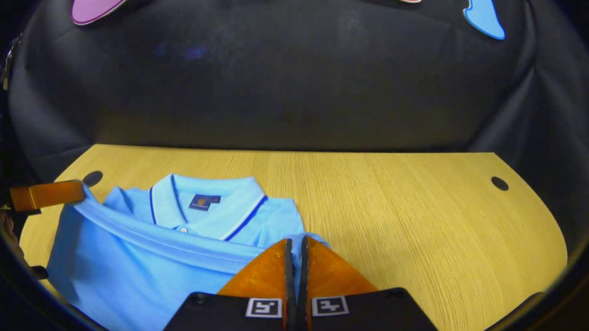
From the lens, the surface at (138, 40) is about 20.5 centimeters away.
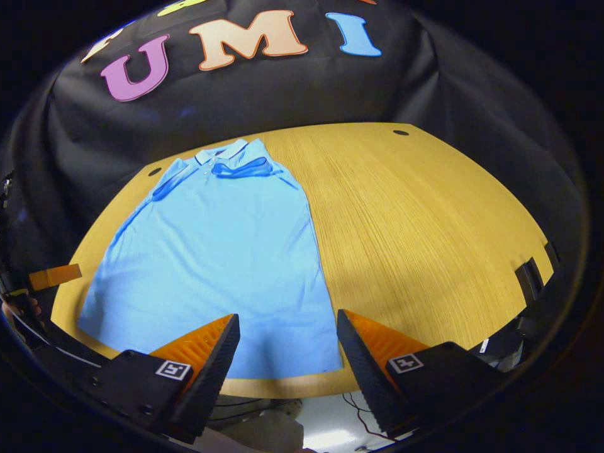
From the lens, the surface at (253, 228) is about 26.9 centimeters away.
